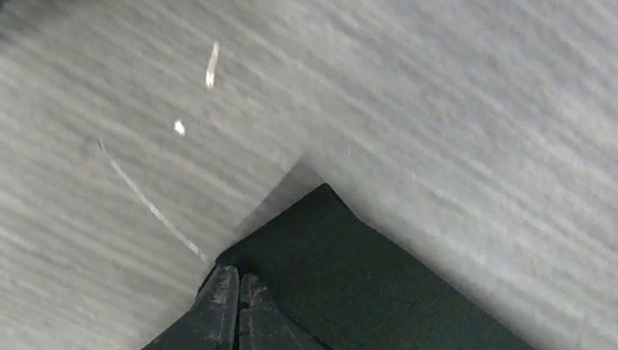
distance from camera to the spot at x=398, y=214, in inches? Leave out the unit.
6.1

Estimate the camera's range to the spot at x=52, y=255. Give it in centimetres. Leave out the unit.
13.7

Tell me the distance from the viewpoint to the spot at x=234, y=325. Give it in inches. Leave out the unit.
4.0

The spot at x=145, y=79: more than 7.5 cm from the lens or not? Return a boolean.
True

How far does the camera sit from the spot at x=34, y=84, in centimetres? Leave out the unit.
12.7

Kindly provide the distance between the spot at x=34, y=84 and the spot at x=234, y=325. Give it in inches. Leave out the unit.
3.1

